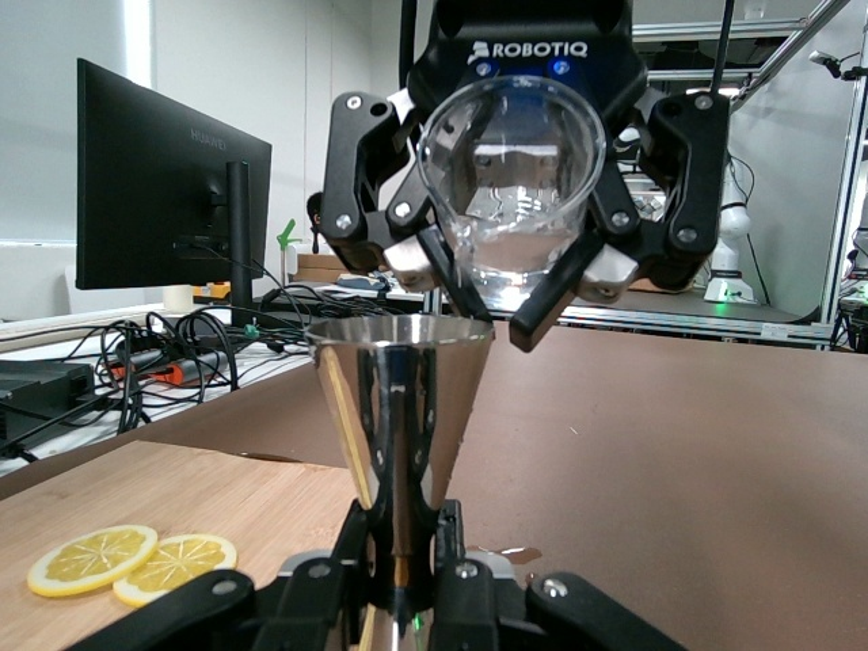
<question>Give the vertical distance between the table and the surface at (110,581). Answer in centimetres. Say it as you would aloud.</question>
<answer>two centimetres</answer>
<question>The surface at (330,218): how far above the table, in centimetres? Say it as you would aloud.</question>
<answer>twenty centimetres</answer>
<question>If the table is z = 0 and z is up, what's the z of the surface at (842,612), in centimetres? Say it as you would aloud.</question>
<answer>zero centimetres</answer>
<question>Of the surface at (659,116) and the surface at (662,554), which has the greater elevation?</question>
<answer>the surface at (659,116)</answer>
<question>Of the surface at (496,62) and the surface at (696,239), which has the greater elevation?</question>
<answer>the surface at (496,62)</answer>
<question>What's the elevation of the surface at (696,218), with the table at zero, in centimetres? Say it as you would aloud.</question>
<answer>twenty-one centimetres</answer>
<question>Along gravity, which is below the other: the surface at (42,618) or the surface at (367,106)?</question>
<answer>the surface at (42,618)</answer>
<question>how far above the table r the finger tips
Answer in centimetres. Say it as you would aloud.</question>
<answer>eleven centimetres</answer>
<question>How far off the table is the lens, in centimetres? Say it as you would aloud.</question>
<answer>nineteen centimetres</answer>
